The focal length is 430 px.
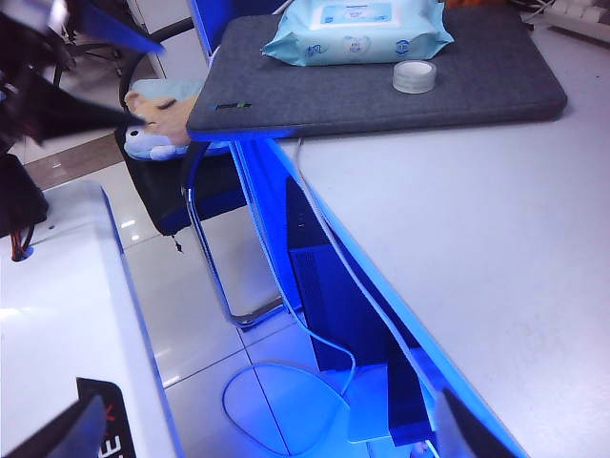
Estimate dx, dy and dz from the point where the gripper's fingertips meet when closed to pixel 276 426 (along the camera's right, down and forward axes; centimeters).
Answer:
(-7.2, 44.0, 95.2)

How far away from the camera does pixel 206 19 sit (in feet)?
2.214

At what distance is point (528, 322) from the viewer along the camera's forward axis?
293mm

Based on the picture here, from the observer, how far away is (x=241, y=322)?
4.022 feet

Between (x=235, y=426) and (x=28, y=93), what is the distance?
0.947 m

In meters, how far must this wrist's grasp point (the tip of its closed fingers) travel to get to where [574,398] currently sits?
0.235

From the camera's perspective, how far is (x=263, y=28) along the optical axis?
2.129 ft

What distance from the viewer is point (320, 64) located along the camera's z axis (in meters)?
0.564

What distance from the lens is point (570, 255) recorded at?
0.327 meters

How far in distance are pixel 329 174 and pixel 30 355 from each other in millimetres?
297

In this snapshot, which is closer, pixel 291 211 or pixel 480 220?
pixel 480 220

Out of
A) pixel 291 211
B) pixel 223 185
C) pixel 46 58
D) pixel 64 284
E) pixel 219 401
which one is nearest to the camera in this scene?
pixel 46 58

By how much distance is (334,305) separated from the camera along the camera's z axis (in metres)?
0.910

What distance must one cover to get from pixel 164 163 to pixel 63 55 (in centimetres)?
75.5

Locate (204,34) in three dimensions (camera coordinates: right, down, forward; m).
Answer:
(-0.168, -0.305, 0.690)

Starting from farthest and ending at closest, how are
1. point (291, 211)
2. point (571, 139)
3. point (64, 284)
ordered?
1. point (291, 211)
2. point (571, 139)
3. point (64, 284)

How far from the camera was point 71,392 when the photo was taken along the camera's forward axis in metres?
0.297

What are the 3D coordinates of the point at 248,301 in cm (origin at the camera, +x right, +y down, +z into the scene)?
(-19.1, 22.8, 132.9)

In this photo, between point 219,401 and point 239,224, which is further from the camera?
point 239,224

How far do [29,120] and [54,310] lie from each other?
0.492ft

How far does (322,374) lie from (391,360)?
0.204 m

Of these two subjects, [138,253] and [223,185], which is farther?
[138,253]

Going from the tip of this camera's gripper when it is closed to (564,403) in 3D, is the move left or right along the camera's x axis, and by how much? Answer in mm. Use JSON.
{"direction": "right", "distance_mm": 156}

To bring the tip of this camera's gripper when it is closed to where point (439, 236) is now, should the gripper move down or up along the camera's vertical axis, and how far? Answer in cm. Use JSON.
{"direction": "up", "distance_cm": 3.0}

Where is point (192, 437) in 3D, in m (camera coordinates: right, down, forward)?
(-0.288, 0.510, 1.059)

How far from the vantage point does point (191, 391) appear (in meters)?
1.144

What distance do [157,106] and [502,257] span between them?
955 mm
